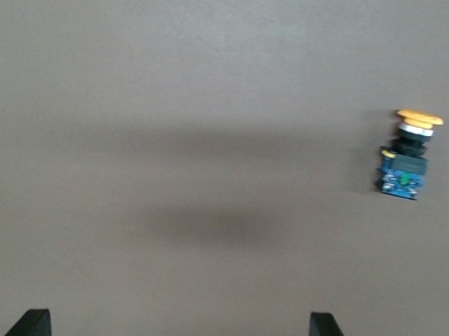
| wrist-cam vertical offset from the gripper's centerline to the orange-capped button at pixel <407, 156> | up: 3.7 cm |
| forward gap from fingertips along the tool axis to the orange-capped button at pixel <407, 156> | 25.0 cm |
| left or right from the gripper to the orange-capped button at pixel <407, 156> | right |
